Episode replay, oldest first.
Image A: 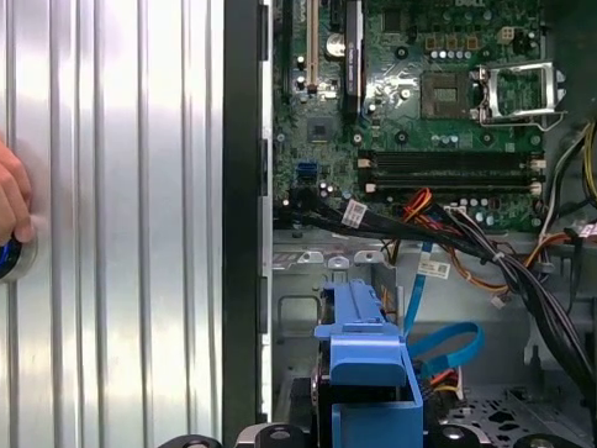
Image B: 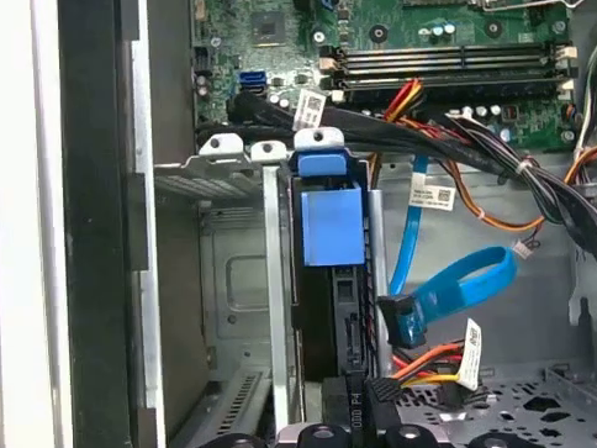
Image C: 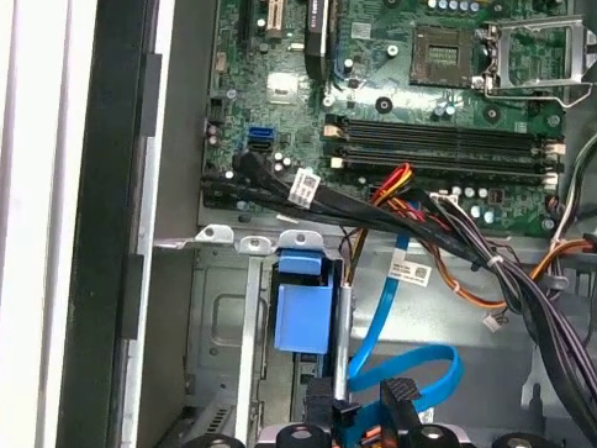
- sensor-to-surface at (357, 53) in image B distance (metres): 0.30
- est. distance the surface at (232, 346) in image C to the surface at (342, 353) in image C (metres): 0.16
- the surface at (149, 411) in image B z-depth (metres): 0.16
